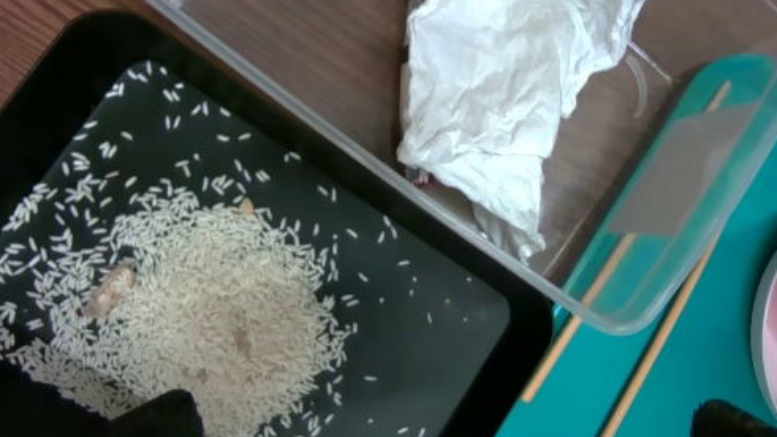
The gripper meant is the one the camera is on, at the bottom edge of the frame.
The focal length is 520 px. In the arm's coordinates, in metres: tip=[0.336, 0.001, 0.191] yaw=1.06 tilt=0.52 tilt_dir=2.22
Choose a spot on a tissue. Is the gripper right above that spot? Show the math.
Tissue: at (526, 15)
Where the gripper would land: (371, 304)
Gap right in the picture ~ 0.072 m
Gap up in the picture ~ 0.149 m
Picture right, in the arm's axes = (cos(yaw), sin(yaw)) = (cos(1.06), sin(1.06)) = (0.489, 0.872)
Picture up, in the arm's axes = (-sin(yaw), cos(yaw)) = (-0.872, 0.489)
Move = gap right * picture right + gap up * picture up = 0.072 * (0.489, 0.872) + 0.149 * (-0.872, 0.489) = (-0.095, 0.136) m
Target = tip + move = (0.336, 0.001) + (-0.095, 0.136) = (0.241, 0.137) m
Distance to move = sqrt((-0.095)**2 + 0.136**2) = 0.166 m
Lined up (within 0.02 m)? 0.166 >= 0.02, so no
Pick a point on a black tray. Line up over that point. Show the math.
Black tray: at (483, 350)
Where the gripper would land: (371, 304)
Gap right in the picture ~ 0.064 m
Gap up in the picture ~ -0.027 m
Picture right, in the arm's axes = (cos(yaw), sin(yaw)) = (cos(1.06), sin(1.06)) = (0.489, 0.872)
Picture up, in the arm's axes = (-sin(yaw), cos(yaw)) = (-0.872, 0.489)
Move = gap right * picture right + gap up * picture up = 0.064 * (0.489, 0.872) + (-0.027) * (-0.872, 0.489) = (0.055, 0.043) m
Target = tip + move = (0.336, 0.001) + (0.055, 0.043) = (0.391, 0.044) m
Distance to move = sqrt(0.055**2 + 0.043**2) = 0.070 m
Lined up before the move (within 0.02 m)? 0.070 >= 0.02, so no
